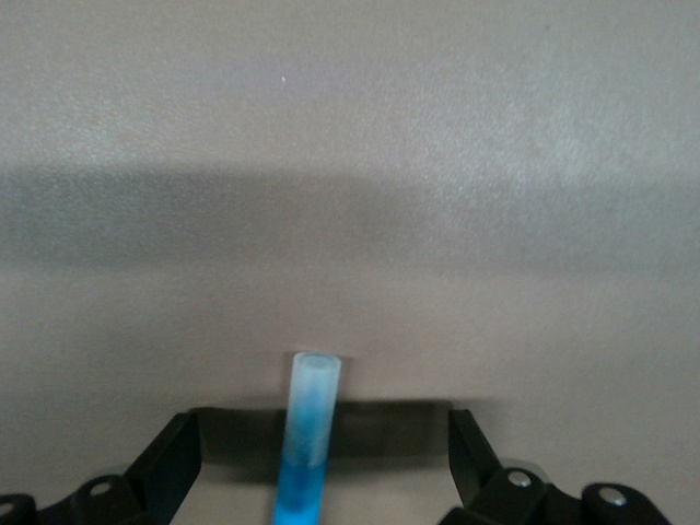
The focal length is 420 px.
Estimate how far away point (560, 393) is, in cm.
14.6
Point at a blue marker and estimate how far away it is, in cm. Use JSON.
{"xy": [317, 371], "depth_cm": 13.6}
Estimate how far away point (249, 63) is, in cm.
12.4
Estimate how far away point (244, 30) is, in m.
0.122
